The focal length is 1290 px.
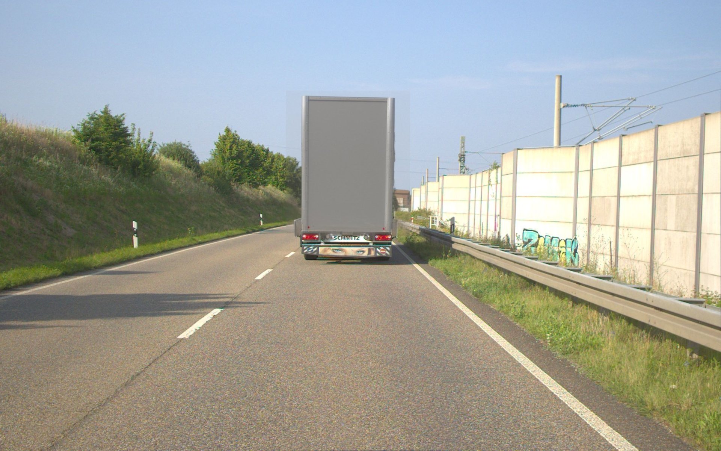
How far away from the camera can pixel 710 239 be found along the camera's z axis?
32897mm

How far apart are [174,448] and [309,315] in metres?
9.83

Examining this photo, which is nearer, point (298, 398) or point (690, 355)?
point (298, 398)

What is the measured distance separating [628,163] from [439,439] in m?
36.3

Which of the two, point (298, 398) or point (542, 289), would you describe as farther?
point (542, 289)

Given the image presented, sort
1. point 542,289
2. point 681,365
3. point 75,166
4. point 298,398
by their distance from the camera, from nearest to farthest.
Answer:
point 298,398, point 681,365, point 542,289, point 75,166

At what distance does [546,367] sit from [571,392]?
1.70 m

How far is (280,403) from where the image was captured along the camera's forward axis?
1002 centimetres

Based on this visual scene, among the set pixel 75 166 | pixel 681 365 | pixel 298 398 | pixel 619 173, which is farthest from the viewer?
pixel 75 166

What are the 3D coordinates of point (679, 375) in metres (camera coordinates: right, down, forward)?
(2.69, 1.29, 10.78)

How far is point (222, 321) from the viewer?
16.9 meters

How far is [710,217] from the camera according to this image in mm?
33243

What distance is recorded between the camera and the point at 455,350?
44.8 ft

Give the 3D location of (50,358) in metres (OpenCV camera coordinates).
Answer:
(-3.05, 1.36, 12.74)

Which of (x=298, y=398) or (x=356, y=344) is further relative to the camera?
(x=356, y=344)

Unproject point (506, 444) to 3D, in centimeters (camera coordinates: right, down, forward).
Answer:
(96, 143, 827)

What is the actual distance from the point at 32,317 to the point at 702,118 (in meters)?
23.3

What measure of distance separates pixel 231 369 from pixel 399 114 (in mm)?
20832

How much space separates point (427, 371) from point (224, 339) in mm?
3442

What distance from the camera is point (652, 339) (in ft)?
43.8

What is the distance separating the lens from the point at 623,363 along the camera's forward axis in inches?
466

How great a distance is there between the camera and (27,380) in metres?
11.2

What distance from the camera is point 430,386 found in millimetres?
10979
